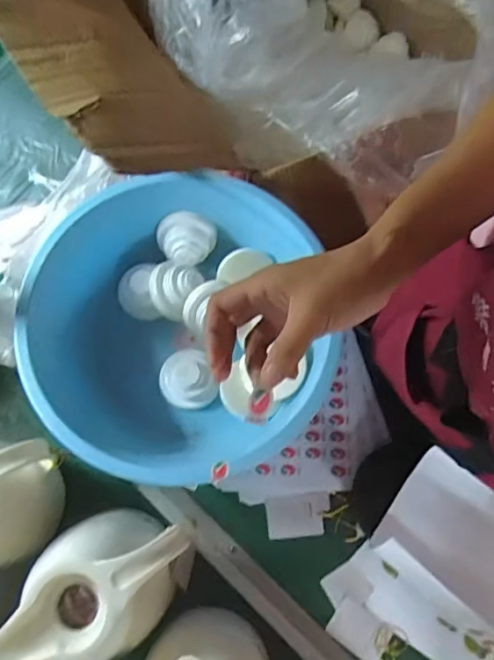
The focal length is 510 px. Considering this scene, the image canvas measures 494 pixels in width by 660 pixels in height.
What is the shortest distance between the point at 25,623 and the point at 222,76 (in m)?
0.72

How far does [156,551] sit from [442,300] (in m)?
0.37

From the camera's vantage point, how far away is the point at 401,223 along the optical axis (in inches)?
14.03

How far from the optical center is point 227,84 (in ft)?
2.51

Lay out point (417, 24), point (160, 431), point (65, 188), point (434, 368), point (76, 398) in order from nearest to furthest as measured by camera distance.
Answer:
point (434, 368)
point (76, 398)
point (160, 431)
point (65, 188)
point (417, 24)

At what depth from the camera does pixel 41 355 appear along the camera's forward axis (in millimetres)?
587

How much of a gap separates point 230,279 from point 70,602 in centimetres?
42.0

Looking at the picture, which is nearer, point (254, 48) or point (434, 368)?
point (434, 368)

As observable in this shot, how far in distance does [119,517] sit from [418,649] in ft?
1.31

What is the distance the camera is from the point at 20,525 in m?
0.56

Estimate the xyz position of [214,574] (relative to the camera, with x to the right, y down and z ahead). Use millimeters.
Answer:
(-40, 308, 649)

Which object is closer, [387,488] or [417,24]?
[387,488]

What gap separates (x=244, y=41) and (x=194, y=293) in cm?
35.9

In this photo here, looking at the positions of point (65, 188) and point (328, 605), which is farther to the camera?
point (65, 188)

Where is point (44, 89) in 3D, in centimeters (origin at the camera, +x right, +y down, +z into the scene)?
(-25.1, -29.7, 63.6)

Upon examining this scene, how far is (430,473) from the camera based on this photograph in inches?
24.68

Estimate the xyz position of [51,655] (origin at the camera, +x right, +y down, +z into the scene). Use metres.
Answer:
(-0.173, 0.288, 0.455)

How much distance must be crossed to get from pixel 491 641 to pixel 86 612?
1.551ft

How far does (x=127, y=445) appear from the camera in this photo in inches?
23.88

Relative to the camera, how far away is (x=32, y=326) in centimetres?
59.0

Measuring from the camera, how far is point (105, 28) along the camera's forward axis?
71.4cm

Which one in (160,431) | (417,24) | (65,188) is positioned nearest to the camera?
(160,431)

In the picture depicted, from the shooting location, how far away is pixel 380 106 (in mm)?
748
